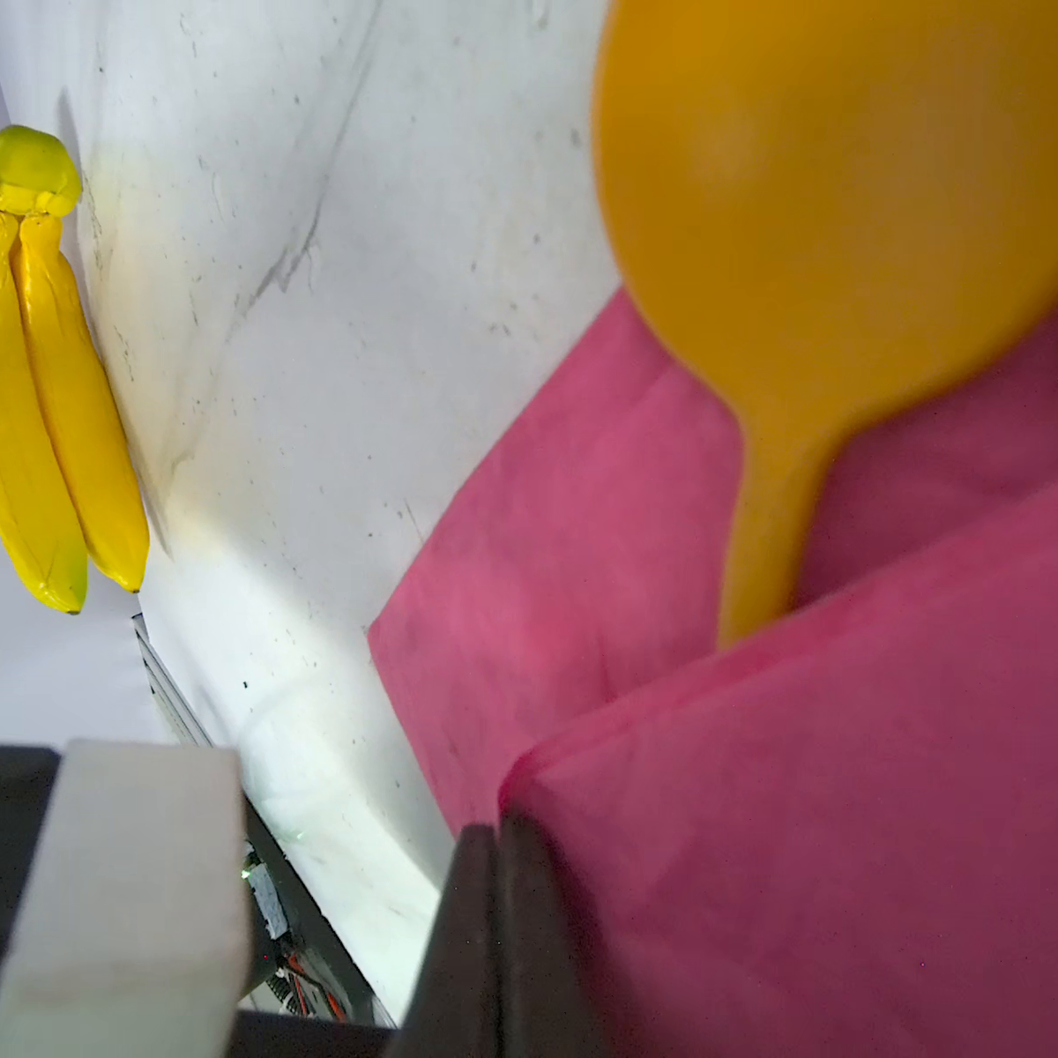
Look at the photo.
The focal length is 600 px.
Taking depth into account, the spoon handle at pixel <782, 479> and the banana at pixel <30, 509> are 36.9 cm apart.
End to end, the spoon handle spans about 2.1 cm.
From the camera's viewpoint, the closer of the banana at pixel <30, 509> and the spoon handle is the spoon handle.
